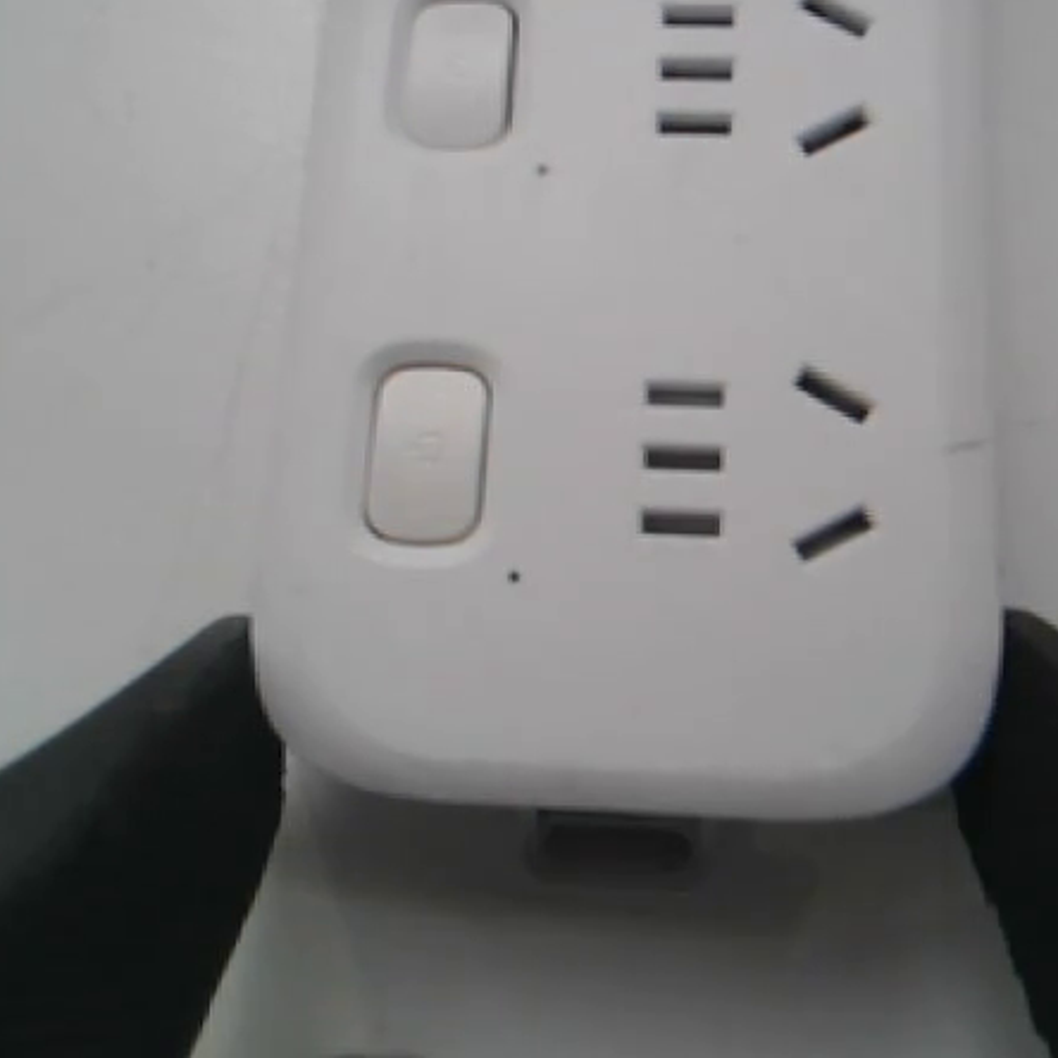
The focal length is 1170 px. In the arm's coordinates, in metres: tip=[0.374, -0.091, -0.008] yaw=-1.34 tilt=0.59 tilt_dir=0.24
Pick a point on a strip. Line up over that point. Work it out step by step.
Strip: at (618, 272)
Going straight down, the gripper lands at: (629, 746)
Error right in the picture ~ -0.002 m
Error up in the picture ~ 0.041 m
Picture right, in the arm's axes = (cos(yaw), sin(yaw)) = (cos(-1.34), sin(-1.34)) = (0.229, -0.973)
Picture up, in the arm's axes = (-sin(yaw), cos(yaw)) = (0.973, 0.229)
Move = error right * picture right + error up * picture up = -0.002 * (0.229, -0.973) + 0.041 * (0.973, 0.229) = (0.039, 0.011) m
Target = tip + move = (0.374, -0.091) + (0.039, 0.011) = (0.413, -0.080) m
Distance to move = sqrt(0.039**2 + 0.011**2) = 0.041 m
Lined up before moving (within 0.02 m)? 0.041 >= 0.02, so no
